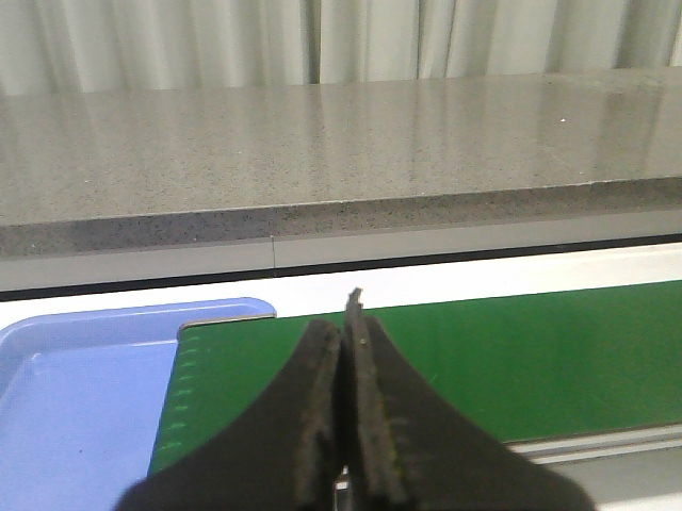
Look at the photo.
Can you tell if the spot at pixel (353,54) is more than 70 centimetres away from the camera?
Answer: yes
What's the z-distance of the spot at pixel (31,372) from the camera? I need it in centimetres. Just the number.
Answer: 48.0
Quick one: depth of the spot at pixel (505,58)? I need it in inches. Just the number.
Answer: 47.9
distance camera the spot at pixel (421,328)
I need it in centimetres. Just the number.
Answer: 42.1
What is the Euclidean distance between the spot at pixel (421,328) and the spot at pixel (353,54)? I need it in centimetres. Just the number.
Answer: 88.8
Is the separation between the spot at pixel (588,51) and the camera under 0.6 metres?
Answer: no
